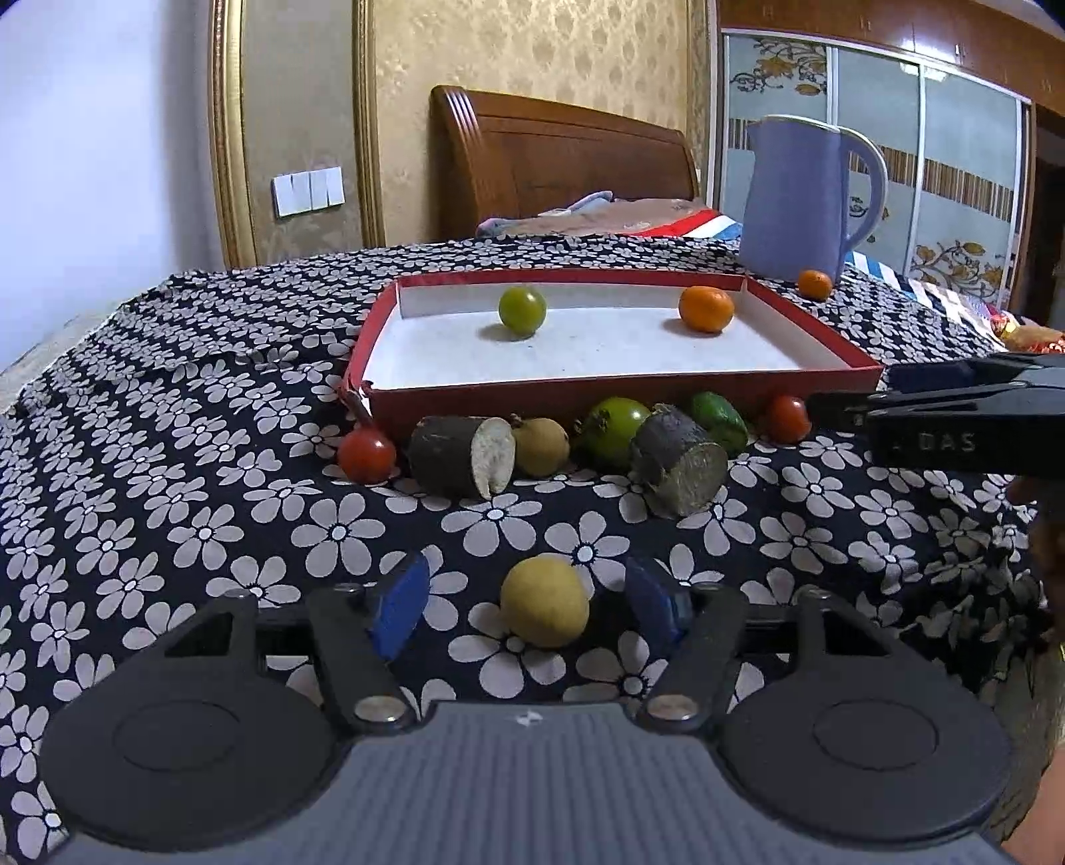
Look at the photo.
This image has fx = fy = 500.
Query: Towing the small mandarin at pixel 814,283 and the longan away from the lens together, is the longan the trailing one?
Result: Yes.
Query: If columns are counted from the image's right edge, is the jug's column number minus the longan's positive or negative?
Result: Negative.
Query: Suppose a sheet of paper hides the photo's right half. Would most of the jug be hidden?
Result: Yes.
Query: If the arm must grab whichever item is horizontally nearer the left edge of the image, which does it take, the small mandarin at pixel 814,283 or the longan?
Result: The longan.
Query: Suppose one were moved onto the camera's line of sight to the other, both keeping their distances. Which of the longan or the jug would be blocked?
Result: The jug.
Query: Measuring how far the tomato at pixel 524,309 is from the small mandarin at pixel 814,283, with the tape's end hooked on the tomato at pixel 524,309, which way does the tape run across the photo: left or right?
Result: Right.
